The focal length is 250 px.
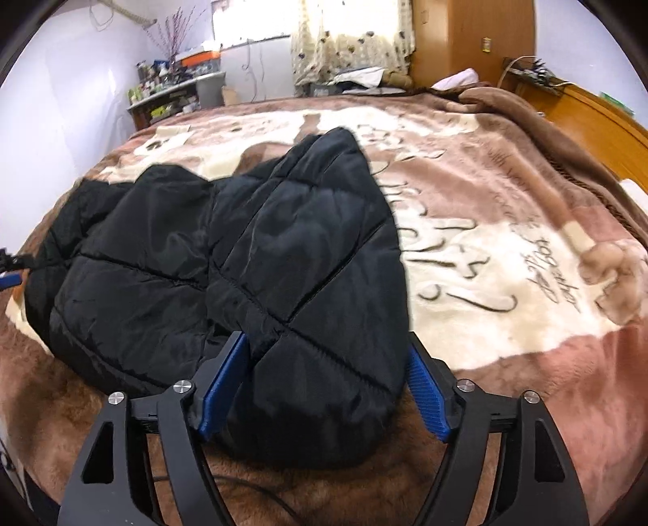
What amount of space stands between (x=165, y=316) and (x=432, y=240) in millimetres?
329

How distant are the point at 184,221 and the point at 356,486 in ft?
0.91

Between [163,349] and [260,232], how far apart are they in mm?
110

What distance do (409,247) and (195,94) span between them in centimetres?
194.1

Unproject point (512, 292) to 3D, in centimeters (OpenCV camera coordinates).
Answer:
(23.7, 2.4, 24.7)

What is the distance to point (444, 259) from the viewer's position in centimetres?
30.1

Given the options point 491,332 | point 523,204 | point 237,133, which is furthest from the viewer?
point 237,133

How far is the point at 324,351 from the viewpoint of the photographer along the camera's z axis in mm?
132

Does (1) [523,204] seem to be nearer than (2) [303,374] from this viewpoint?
No

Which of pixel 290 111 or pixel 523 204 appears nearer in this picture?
pixel 523 204

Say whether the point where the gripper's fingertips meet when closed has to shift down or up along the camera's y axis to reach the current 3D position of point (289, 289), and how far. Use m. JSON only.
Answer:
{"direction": "up", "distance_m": 0.026}

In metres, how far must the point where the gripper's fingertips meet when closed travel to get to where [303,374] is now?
0.02

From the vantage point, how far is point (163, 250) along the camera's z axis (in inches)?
7.17

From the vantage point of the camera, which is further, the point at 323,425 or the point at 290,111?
the point at 290,111

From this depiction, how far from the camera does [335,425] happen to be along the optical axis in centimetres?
11.6

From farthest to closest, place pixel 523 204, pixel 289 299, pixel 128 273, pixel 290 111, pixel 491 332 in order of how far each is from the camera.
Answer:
pixel 290 111 > pixel 523 204 > pixel 491 332 > pixel 128 273 > pixel 289 299

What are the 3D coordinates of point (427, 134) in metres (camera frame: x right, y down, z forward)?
(0.306, -0.401, 0.600)

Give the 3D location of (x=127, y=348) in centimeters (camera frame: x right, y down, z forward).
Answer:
(-14.4, 5.6, 13.8)

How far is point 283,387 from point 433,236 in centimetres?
29.7

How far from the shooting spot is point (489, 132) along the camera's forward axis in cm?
49.5

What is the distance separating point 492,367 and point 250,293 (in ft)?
0.79

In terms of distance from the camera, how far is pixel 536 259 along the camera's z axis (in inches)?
11.16

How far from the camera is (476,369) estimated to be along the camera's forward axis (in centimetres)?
20.4

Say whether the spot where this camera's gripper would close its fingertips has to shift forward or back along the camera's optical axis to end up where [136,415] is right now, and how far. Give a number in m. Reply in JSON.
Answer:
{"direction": "back", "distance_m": 0.072}

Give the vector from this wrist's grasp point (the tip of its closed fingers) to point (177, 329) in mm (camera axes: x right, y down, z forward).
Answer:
(-106, 4, 27)

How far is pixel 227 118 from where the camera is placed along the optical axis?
2.764 ft

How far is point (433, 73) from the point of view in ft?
3.20
